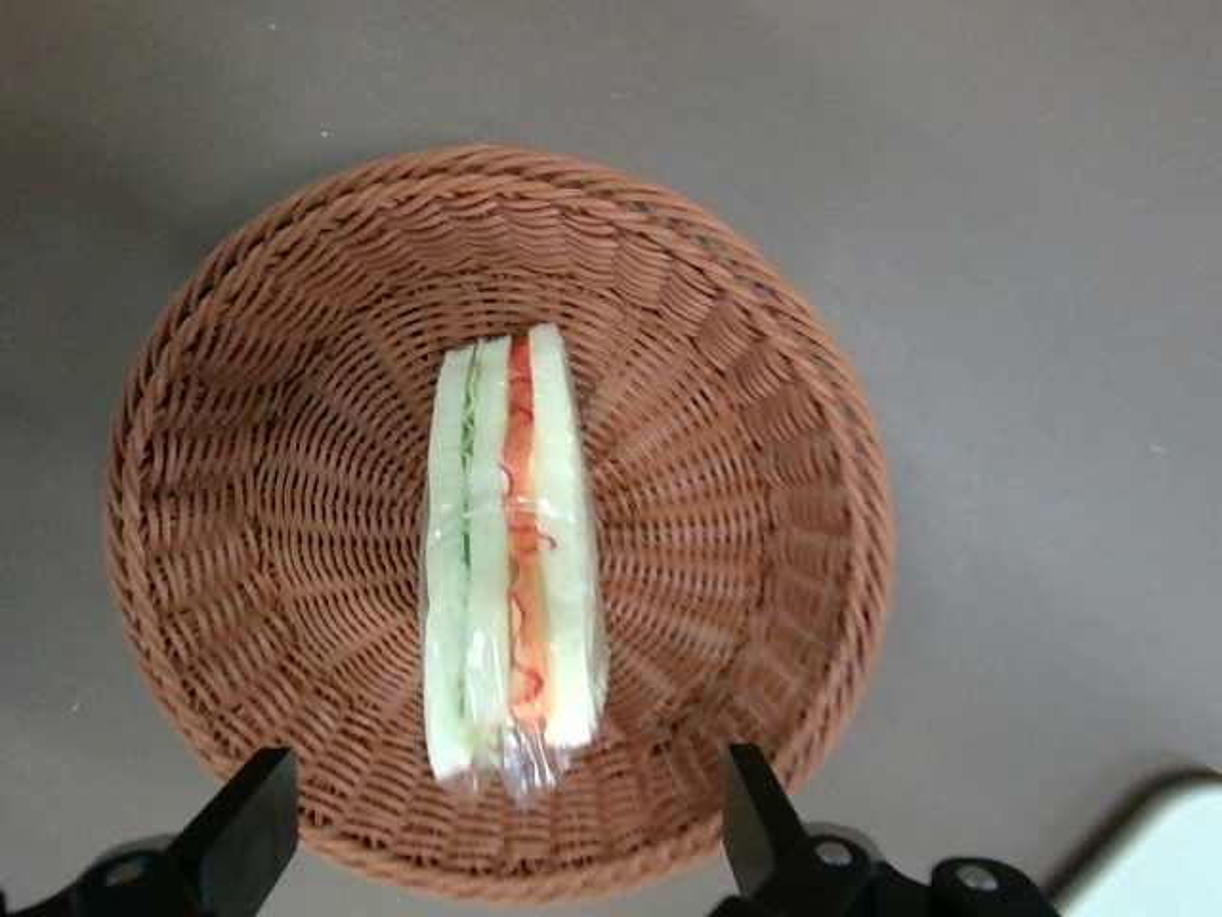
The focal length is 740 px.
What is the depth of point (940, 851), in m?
0.362
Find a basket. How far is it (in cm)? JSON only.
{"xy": [231, 304], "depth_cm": 26.2}
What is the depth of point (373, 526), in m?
0.315
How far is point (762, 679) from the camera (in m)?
0.309
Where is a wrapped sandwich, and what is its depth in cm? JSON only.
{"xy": [506, 554], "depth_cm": 22.9}
